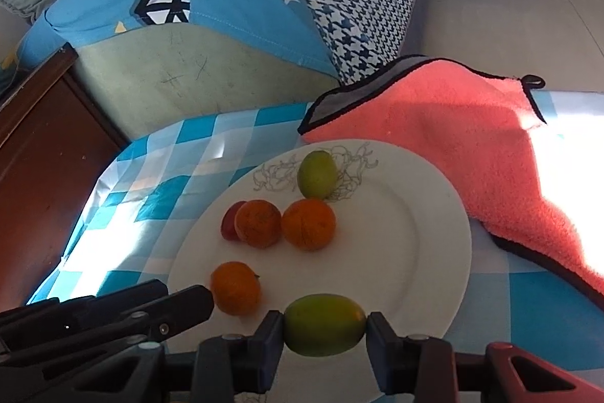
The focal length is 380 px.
### If pixel size alone were used to judge real size, would that method underestimate or overestimate the small red fruit at (x=227, y=227) relative to the green fruit at (x=323, y=324)?
underestimate

### Which image half, right or left, should the arm drop a lid in so it shares a side with the part of the white plate at (x=400, y=250)?
right

### If I put my fingers on the right side of the small red fruit at (x=227, y=227), from the camera's view, are they between the small red fruit at (x=227, y=227) and the green fruit at (x=323, y=324)?
yes

